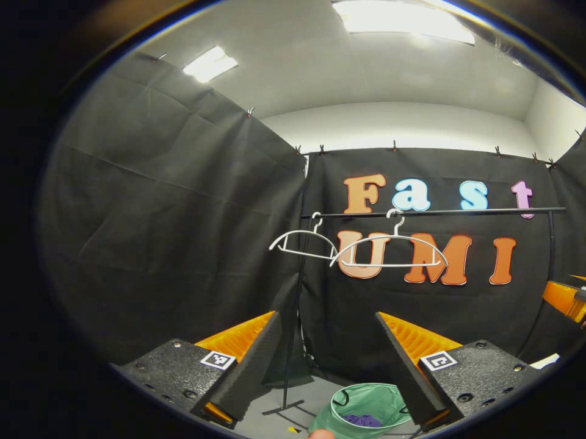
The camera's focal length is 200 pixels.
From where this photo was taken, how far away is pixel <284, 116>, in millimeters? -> Depth: 2717 millimeters.
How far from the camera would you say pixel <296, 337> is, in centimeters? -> Maybe 106.7 centimeters.
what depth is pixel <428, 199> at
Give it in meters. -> Its depth is about 0.925 meters.
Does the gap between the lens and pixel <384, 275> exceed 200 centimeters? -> No
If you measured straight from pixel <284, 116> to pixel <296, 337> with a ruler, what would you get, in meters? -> I get 3.198 meters.
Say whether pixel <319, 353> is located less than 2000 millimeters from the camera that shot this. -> Yes
